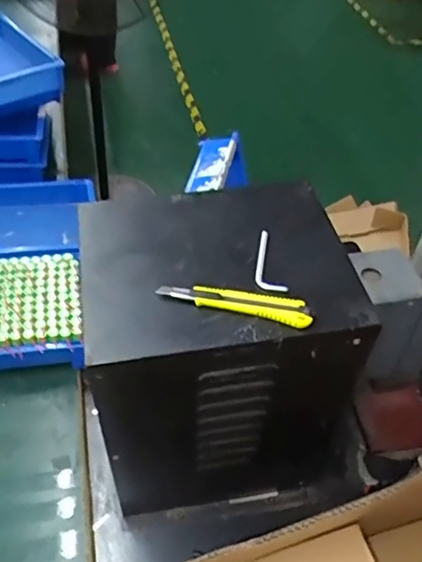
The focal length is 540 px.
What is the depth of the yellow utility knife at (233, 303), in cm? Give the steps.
Edge pixels: (161, 286), (313, 320)
Actual size across the line of sight ≈ 14.6 cm
Size in the image = √((313 − 161)² + (320 − 286)²) = 156 px
Depth = focal length × actual size / size in the image = 540 × 14.6 / 156 = 50.5 cm
